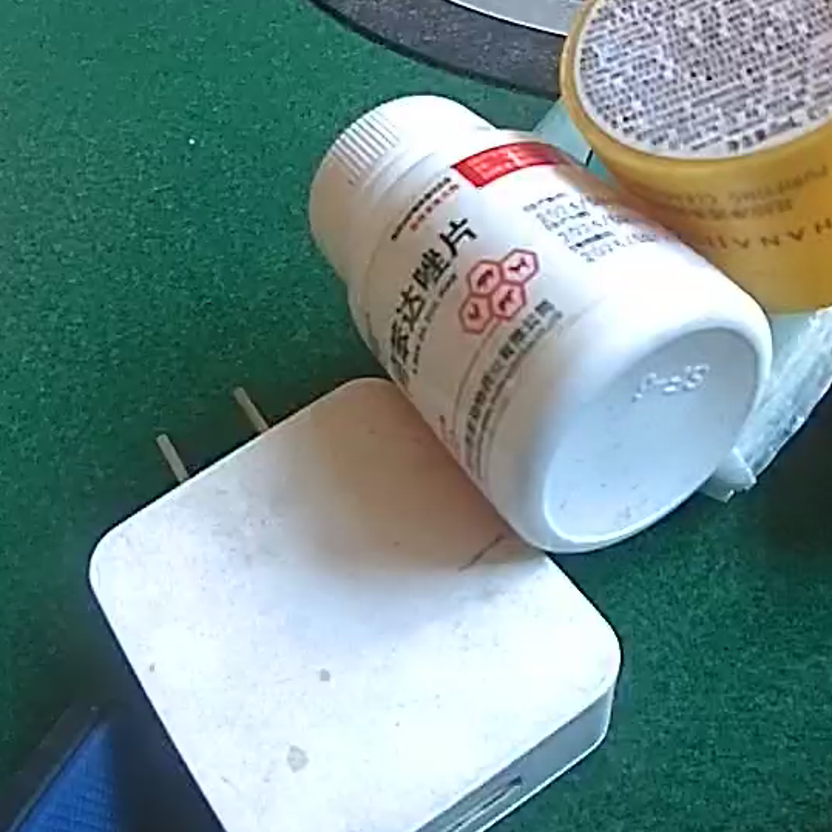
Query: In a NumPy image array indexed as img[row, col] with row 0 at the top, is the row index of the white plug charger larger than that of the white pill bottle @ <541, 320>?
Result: Yes
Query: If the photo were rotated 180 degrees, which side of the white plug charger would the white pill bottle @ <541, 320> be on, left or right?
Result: Left
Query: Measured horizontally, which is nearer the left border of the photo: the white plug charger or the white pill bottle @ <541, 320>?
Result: The white plug charger
